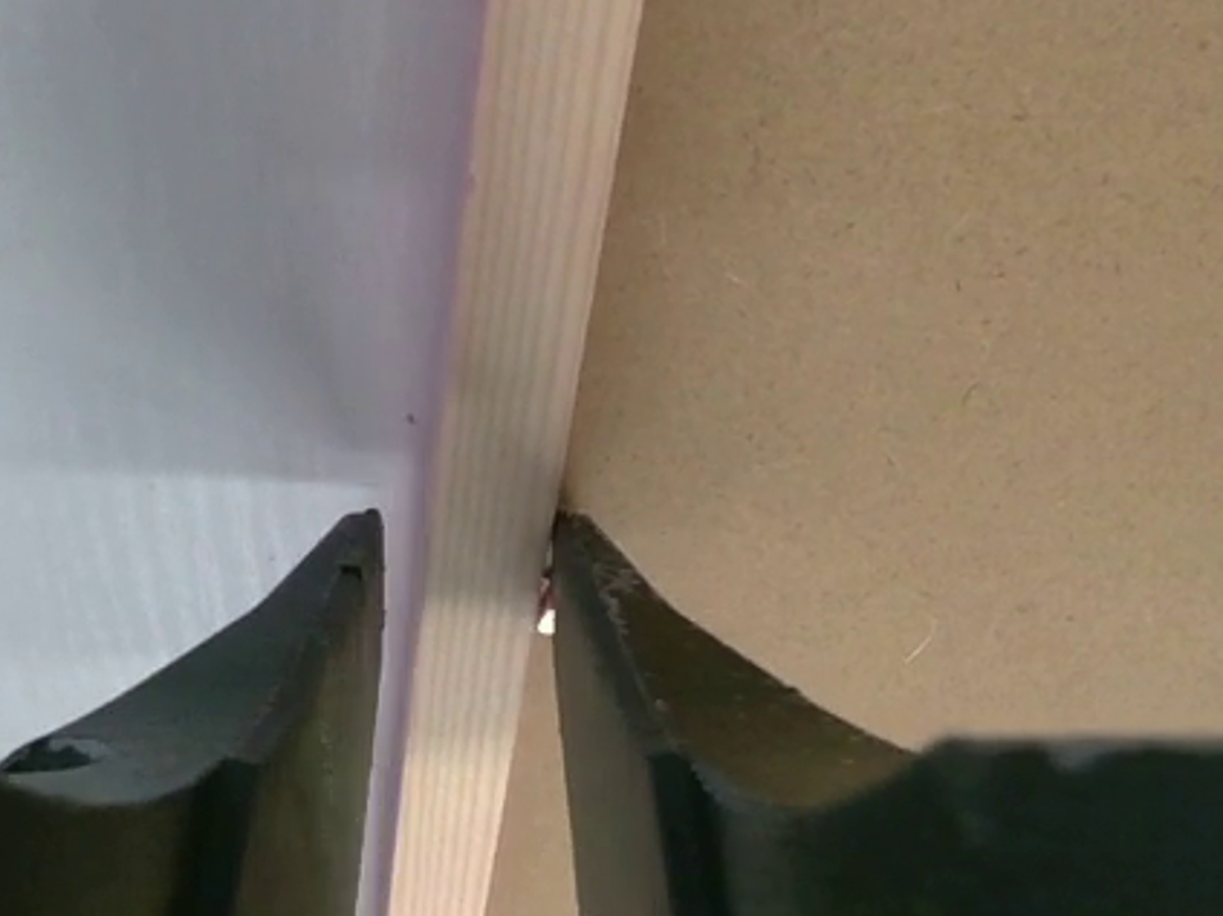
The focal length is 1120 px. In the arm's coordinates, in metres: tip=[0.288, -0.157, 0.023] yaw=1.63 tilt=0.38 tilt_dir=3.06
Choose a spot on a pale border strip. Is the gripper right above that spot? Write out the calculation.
Pale border strip: at (559, 131)
Going straight down, the gripper lands at: (472, 546)
Gap right in the image ≈ 0.010 m
Gap up in the image ≈ 0.056 m
Image right, in the arm's axes = (cos(yaw), sin(yaw)) = (cos(1.63), sin(1.63)) = (-0.059, 0.998)
Image up, in the arm's axes = (-sin(yaw), cos(yaw)) = (-0.998, -0.059)
Move = gap right * image right + gap up * image up = 0.010 * (-0.059, 0.998) + 0.056 * (-0.998, -0.059) = (-0.056, 0.007) m
Target = tip + move = (0.288, -0.157) + (-0.056, 0.007) = (0.232, -0.150) m
Length of the move = sqrt((-0.056)^2 + 0.007^2) = 0.056 m
Lined up (within 0.02 m)? 0.056 >= 0.02, so no
